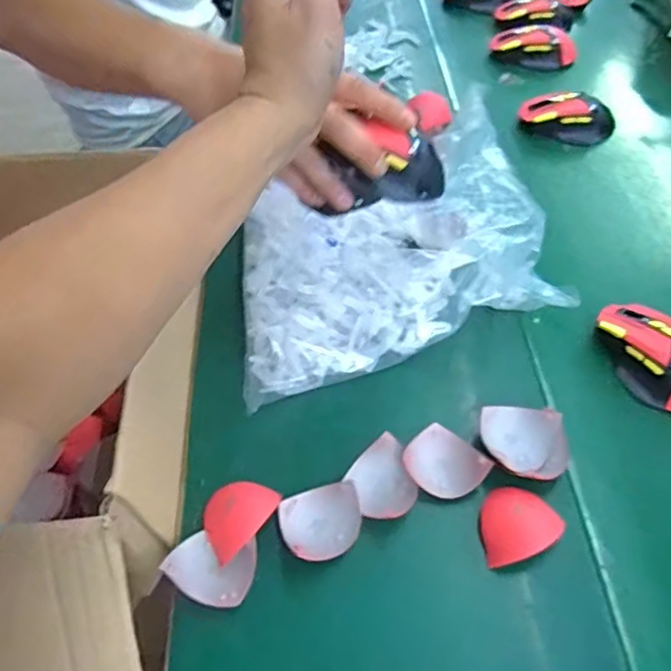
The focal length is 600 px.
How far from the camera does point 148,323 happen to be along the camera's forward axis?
33.2 centimetres

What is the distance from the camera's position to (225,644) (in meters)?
0.399

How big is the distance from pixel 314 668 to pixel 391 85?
708 mm

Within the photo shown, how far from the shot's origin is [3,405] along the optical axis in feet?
0.872

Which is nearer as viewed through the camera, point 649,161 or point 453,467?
point 453,467

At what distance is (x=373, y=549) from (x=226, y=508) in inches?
4.36

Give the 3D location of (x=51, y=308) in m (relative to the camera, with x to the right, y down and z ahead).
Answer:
(-0.134, -0.013, 0.285)

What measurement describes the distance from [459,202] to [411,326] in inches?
5.17

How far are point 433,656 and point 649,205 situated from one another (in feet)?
1.734

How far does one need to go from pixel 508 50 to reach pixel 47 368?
0.794m

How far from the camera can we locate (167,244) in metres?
0.330

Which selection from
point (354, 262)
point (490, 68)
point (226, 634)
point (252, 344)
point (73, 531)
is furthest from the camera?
point (490, 68)

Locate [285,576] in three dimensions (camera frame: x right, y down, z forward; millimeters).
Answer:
(-35, 168, 421)

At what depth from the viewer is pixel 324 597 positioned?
0.416m

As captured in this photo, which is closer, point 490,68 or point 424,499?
point 424,499

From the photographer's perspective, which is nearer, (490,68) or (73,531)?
(73,531)

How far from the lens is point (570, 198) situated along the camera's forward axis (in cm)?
68.4

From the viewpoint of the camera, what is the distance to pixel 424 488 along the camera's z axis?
1.472 ft

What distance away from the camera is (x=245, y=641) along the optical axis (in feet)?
1.313

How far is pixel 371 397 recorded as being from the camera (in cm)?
51.9

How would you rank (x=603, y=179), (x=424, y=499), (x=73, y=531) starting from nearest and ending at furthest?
(x=73, y=531) → (x=424, y=499) → (x=603, y=179)

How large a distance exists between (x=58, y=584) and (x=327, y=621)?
0.573 ft

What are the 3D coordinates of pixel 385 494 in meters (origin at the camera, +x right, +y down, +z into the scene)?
(0.037, 0.117, 0.445)
